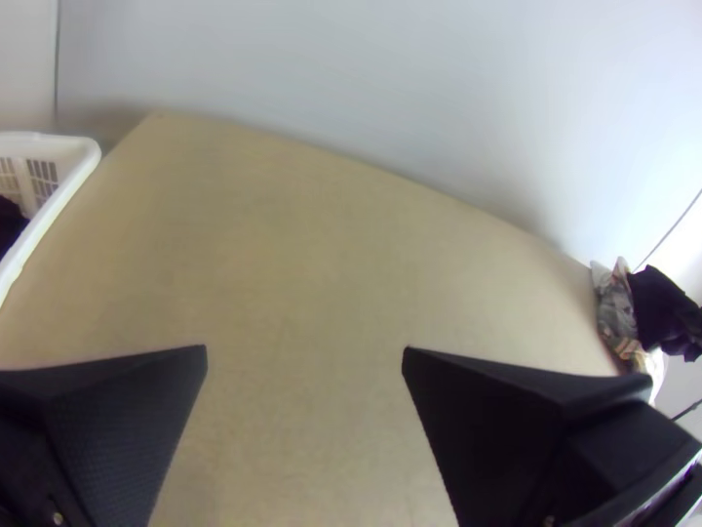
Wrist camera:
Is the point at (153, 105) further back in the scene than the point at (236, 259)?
Yep.
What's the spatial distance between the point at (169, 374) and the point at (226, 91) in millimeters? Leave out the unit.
660
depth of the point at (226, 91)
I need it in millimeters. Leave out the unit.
580
